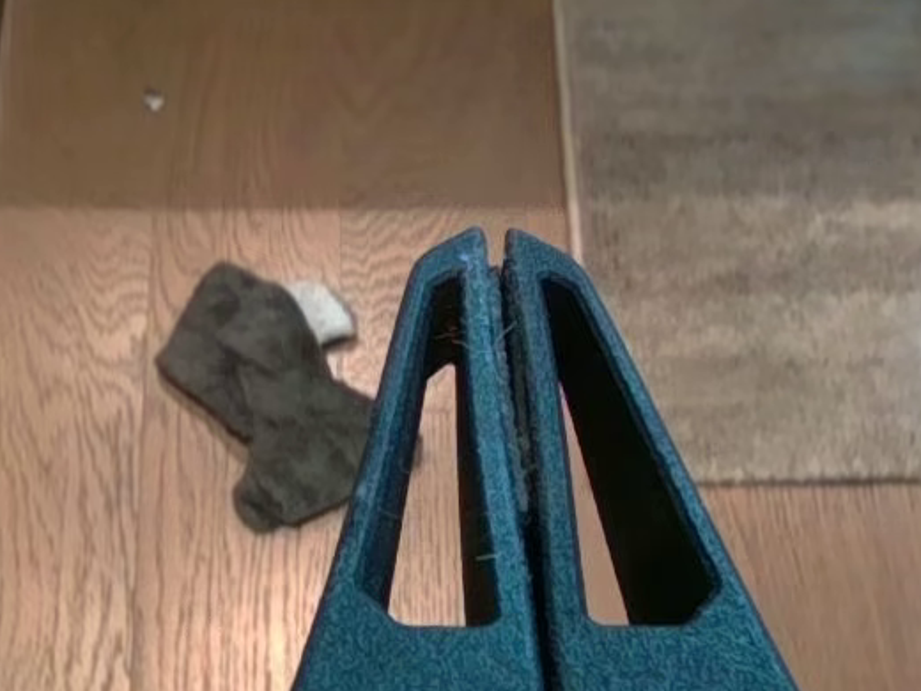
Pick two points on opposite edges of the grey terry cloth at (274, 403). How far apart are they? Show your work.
Actual size ≈ 16.6 cm
Opposite edges: (205, 277), (331, 506)
Size in pixels = √((331 − 205)² + (506 − 277)²) = 261 px
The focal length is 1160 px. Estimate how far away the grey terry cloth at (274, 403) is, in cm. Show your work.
Depth = focal length × actual size / size in pixels = 1160 × 16.6 / 261 = 73.8 cm
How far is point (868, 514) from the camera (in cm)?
73.4
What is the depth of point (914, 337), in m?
0.765
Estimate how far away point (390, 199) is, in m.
0.796
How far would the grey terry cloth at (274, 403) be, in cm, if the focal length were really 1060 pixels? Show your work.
Depth = focal length × actual size / size in pixels = 1060 × 16.6 / 261 = 67.4 cm
